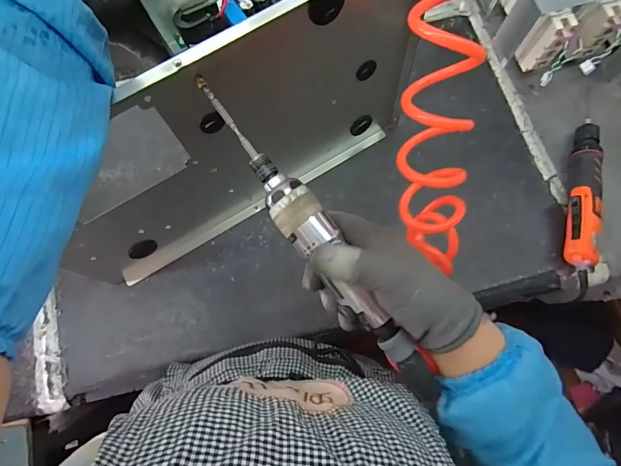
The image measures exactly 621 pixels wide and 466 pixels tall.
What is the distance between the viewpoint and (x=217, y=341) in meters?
0.54

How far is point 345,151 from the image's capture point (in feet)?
2.00

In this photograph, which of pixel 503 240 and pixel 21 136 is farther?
pixel 503 240

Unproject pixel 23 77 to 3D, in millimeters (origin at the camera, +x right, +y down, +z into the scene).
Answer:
(-183, -99, 230)

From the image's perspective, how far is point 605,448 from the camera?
0.83 meters

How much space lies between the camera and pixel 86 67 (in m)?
0.28

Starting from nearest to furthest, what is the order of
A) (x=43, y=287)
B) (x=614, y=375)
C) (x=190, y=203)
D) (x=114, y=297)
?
(x=43, y=287), (x=114, y=297), (x=190, y=203), (x=614, y=375)

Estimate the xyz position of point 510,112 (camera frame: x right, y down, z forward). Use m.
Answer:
(0.355, -0.214, 0.640)

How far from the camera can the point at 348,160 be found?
0.61m

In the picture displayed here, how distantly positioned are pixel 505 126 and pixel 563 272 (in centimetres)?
26.2

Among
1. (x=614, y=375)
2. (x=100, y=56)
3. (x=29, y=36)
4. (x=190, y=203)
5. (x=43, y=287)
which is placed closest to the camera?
(x=43, y=287)

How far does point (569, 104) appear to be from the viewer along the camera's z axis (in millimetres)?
646

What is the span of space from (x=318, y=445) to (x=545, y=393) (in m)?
0.19

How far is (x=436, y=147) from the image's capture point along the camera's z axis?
2.029 ft

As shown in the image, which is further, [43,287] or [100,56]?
[100,56]

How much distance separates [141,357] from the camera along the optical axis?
1.728 feet

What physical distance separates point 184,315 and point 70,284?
189 millimetres

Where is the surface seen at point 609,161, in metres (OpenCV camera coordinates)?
(0.550, -0.132, 0.664)

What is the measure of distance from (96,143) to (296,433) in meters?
0.23

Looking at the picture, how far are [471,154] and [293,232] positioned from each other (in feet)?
1.43

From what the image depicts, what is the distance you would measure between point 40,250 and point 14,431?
19.38 inches

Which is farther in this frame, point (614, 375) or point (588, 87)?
point (614, 375)

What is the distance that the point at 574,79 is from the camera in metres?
0.66
